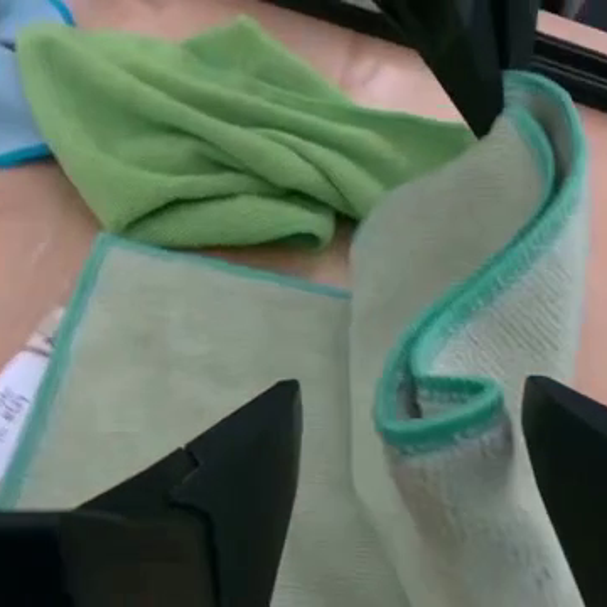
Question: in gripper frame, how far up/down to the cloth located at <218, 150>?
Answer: Up by 3.2cm.

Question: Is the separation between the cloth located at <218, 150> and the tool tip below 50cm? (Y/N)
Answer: Y.

